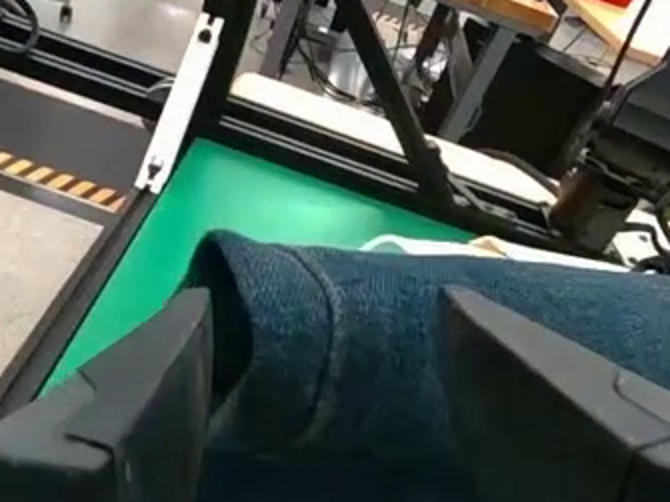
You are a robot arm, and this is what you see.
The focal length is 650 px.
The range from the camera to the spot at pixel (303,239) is 501 mm.
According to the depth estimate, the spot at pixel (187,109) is 483 mm from the camera.
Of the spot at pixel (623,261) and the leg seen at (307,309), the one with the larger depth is the spot at pixel (623,261).
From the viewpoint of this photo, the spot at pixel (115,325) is 368 mm away.
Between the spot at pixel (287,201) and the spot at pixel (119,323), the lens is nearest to the spot at pixel (119,323).
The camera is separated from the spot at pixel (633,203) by 582 mm.
